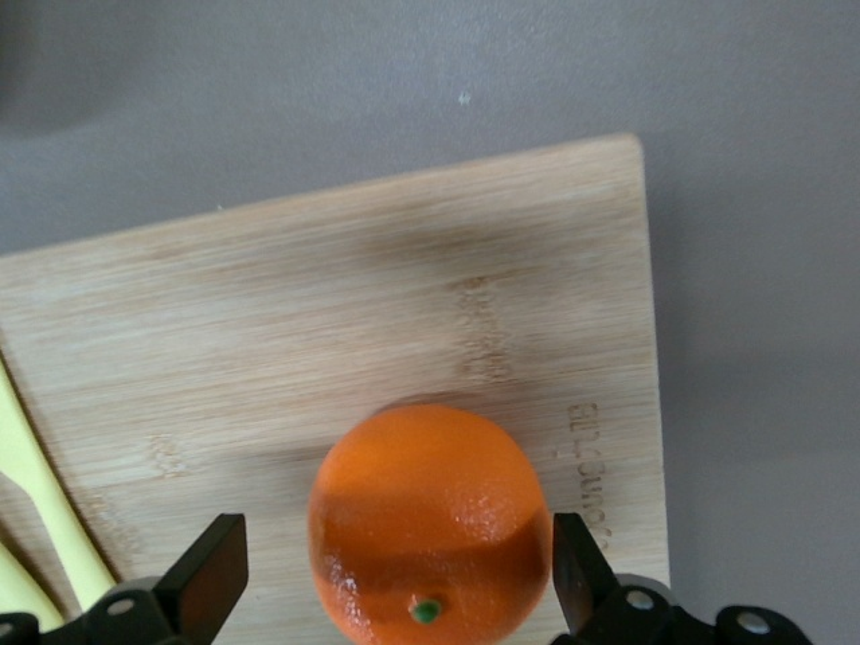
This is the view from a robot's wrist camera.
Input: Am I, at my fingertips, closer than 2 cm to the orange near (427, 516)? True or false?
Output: false
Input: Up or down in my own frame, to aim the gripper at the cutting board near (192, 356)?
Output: up
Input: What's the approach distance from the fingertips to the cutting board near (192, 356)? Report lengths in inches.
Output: approx. 0.8 in
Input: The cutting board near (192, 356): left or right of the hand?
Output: left
